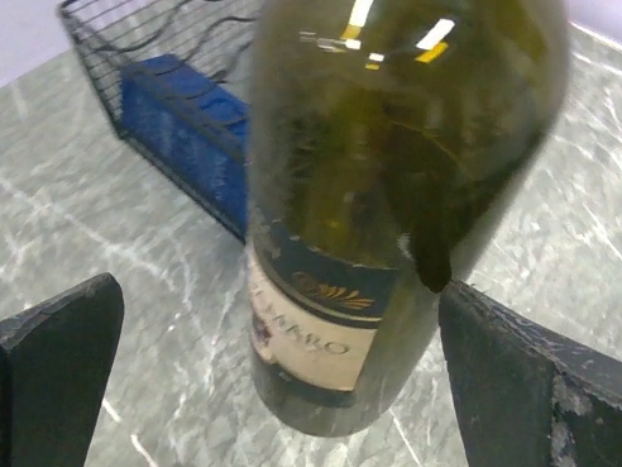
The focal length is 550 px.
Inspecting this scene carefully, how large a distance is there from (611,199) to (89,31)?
1.470 ft

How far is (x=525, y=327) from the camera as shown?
11.0 centimetres

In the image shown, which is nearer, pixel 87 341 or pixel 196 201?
pixel 87 341

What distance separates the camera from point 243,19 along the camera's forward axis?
61.1 cm

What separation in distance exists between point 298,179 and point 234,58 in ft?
1.61

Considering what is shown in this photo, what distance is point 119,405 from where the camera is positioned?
384mm

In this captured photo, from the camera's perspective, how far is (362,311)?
0.504 feet

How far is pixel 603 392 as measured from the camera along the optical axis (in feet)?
0.25

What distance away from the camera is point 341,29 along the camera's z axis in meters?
0.10

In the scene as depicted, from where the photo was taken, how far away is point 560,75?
11.5 cm

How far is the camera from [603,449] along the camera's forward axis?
0.07m

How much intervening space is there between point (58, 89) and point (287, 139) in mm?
523

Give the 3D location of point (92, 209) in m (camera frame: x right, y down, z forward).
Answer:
(-0.192, -0.021, 0.476)

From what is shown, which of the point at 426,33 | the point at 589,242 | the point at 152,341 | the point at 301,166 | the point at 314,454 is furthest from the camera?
the point at 589,242

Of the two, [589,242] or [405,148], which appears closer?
[405,148]

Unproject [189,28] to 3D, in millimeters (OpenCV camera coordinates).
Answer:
(-138, -230, 607)

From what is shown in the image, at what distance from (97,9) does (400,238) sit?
0.59 metres

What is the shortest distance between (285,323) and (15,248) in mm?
369

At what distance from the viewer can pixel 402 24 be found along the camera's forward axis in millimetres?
99

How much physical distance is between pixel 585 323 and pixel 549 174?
0.471ft

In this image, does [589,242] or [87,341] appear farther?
[589,242]

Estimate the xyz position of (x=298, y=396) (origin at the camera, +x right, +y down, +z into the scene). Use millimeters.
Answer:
(-5, 64, 214)

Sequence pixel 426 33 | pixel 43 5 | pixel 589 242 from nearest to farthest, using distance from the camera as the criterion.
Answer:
pixel 426 33 < pixel 589 242 < pixel 43 5
